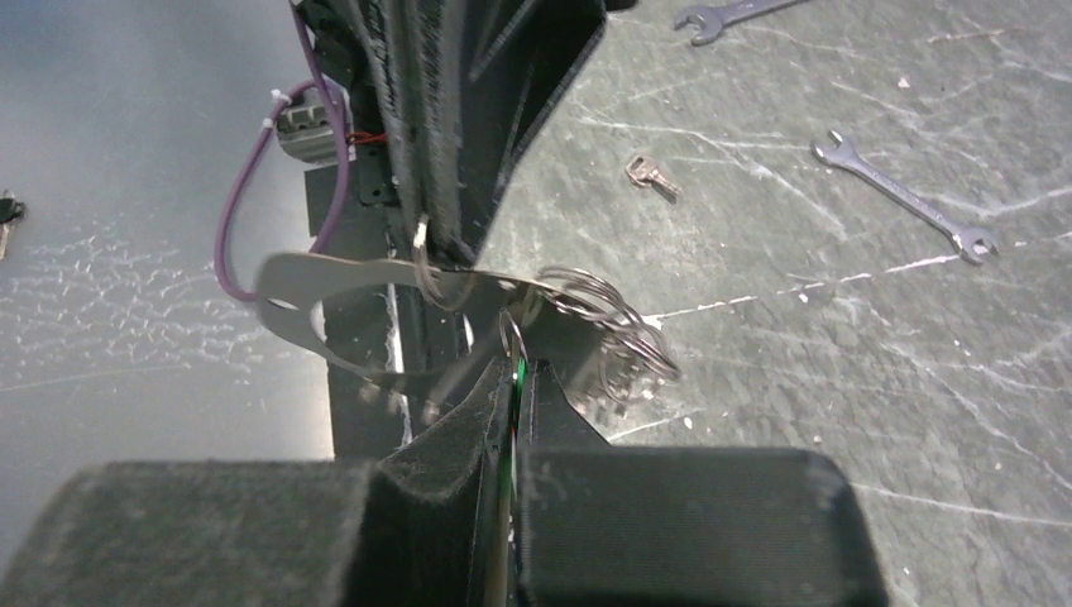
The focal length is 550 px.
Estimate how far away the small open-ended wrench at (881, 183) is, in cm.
45.0
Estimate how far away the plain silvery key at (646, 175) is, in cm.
49.3
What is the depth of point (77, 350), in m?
0.415
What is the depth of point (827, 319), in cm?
43.3
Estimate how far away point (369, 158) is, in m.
0.470
